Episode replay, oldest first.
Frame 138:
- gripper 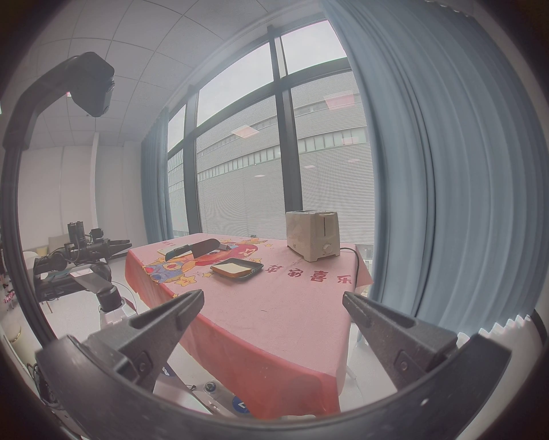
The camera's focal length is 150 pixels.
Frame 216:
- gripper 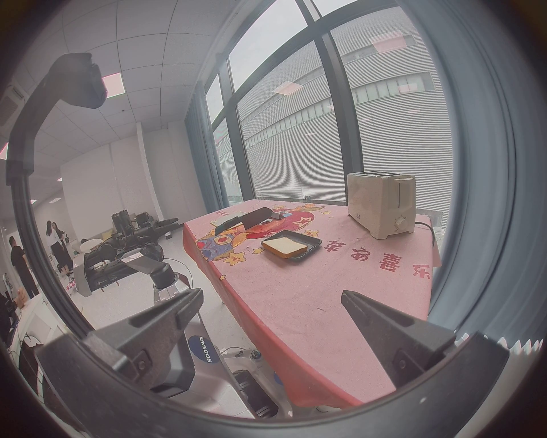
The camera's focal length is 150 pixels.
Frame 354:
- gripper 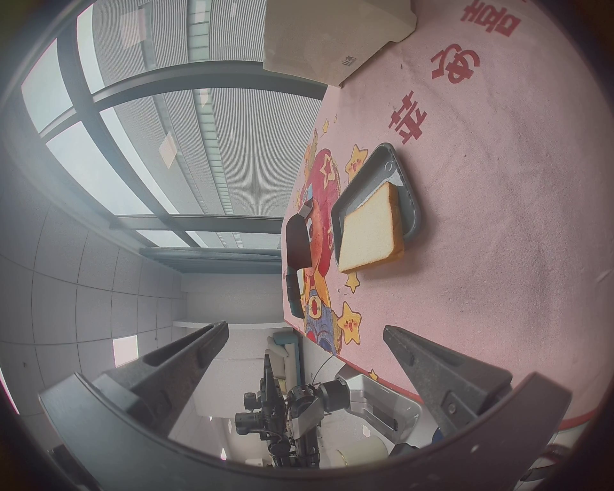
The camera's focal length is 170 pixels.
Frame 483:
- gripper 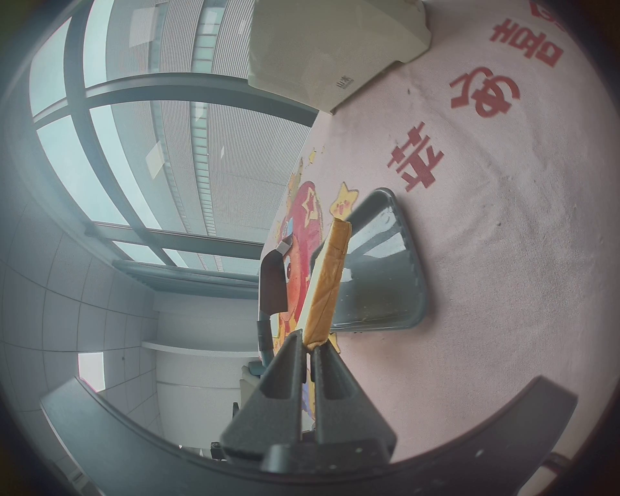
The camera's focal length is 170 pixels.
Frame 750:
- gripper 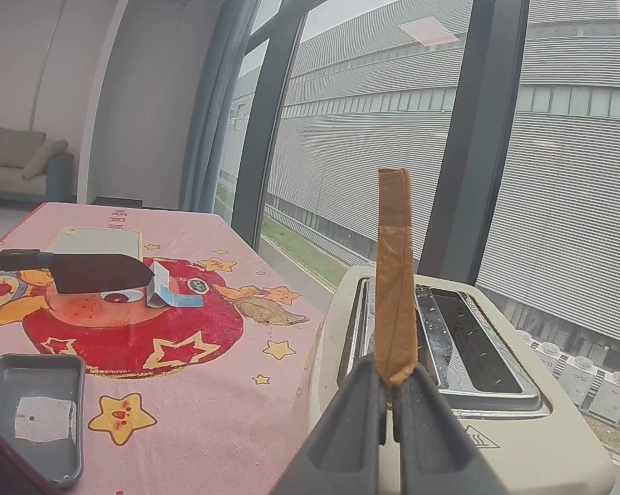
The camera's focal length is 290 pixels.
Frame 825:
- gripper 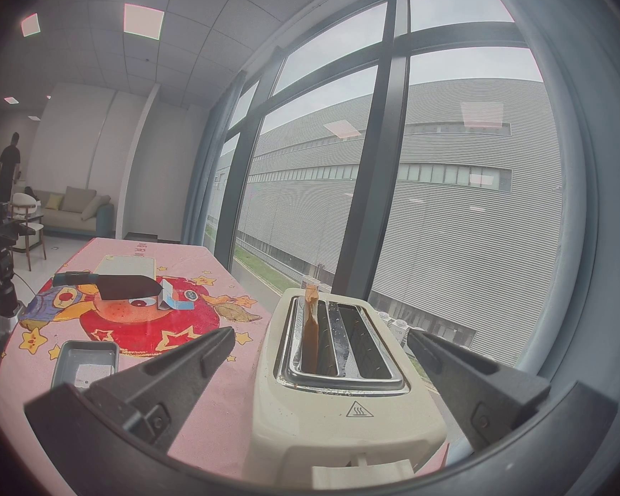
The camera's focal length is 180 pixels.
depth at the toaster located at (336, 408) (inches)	3
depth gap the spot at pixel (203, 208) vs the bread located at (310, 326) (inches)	76
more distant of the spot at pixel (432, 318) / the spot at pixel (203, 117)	spot at pixel (203, 117)
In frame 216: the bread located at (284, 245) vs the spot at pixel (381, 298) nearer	spot at pixel (381, 298)
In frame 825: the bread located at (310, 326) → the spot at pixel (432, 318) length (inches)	20
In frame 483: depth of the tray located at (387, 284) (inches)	5
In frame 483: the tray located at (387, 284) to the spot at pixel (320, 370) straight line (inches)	3
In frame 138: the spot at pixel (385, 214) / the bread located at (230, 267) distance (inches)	29
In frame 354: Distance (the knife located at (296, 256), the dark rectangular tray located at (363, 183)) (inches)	10
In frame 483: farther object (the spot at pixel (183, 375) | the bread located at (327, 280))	spot at pixel (183, 375)
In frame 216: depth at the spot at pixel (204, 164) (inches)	100
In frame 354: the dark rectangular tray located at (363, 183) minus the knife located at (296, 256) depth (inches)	-9
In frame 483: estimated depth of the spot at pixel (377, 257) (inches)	5
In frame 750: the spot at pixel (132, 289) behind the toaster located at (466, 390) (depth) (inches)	14
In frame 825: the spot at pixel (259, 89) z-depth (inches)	59
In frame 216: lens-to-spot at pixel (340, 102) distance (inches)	27
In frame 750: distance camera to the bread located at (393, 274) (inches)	3
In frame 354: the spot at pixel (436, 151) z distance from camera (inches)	4
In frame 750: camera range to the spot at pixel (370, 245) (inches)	36
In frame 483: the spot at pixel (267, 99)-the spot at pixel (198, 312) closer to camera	spot at pixel (267, 99)
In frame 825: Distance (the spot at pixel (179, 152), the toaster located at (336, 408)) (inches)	167
